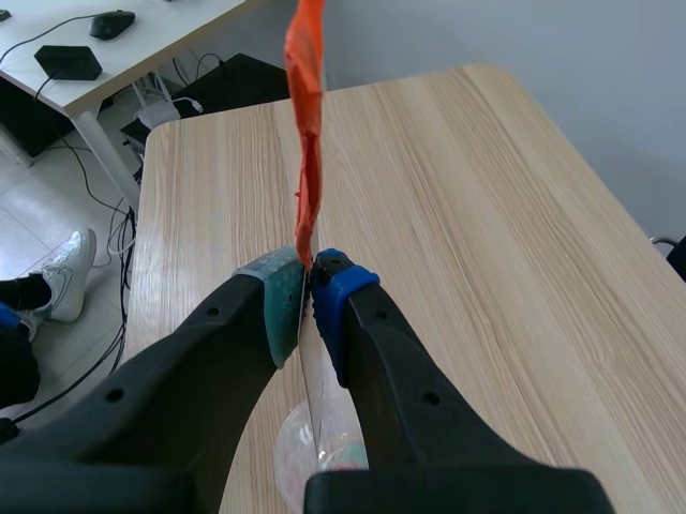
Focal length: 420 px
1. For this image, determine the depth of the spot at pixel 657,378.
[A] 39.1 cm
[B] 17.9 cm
[A]
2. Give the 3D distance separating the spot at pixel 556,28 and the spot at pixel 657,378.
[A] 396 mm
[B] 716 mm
[B]
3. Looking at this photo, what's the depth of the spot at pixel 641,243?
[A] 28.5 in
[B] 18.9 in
[B]
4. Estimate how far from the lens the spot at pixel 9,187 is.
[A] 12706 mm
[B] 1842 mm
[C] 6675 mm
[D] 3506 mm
[B]
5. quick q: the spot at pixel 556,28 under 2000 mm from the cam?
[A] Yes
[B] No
[A]
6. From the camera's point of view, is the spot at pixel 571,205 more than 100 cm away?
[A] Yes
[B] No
[B]
